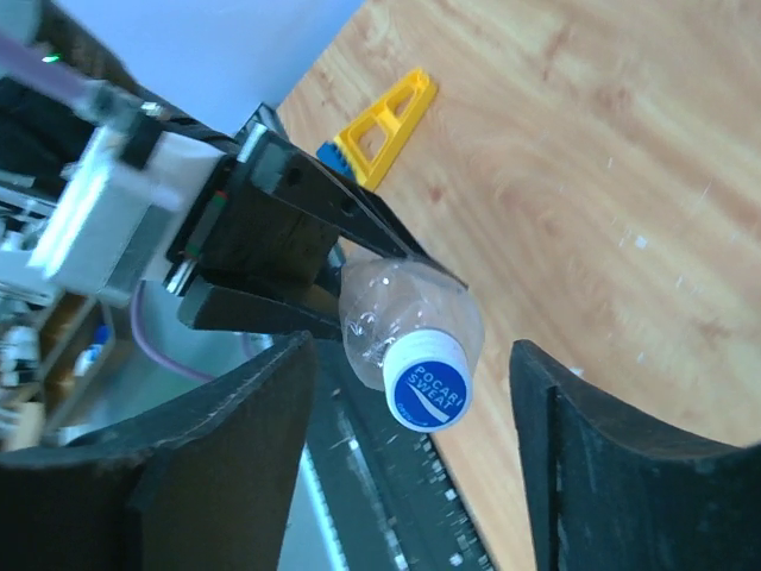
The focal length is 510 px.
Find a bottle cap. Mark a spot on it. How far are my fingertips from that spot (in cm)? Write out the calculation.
Where the fingertips would meet: at (410, 344), depth ≈ 14.9 cm
Bottle cap: at (427, 377), depth ≈ 16.9 cm
Forward = object depth - fingertip depth = 16.9 - 14.9 = 2.0 cm
Right of the fingertips ≈ 0.5 cm
Down from the fingertips ≈ 1.3 cm
Straight-line distance = sqrt(forward^2 + right^2 + down^2) = sqrt(2.0^2 + 0.5^2 + 1.3^2) = 2.4 cm
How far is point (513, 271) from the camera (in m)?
0.402
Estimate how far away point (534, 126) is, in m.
0.432
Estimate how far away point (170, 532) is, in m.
0.067
